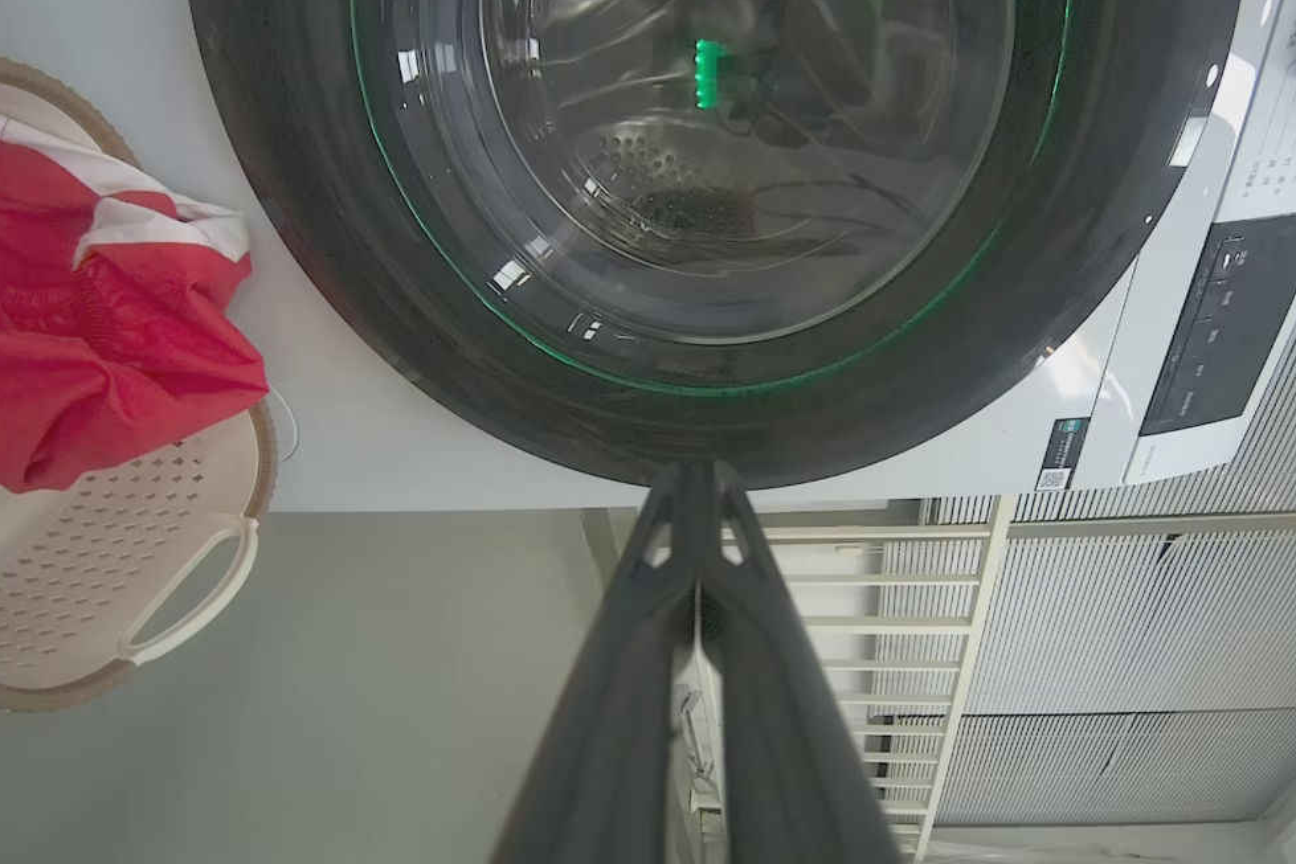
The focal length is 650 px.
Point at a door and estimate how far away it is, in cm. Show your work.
Position in the image: (379, 310)
Edge pixels: (258, 199), (1166, 199)
Size in pixels = 1166 - 258 = 908 px
True size ≈ 48.5 cm
Distance from the camera = focal length × true size / size in pixels = 650 × 48.5 / 908 = 34.7 cm
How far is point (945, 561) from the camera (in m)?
1.64
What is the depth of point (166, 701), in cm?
49.0
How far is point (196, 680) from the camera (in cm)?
51.9
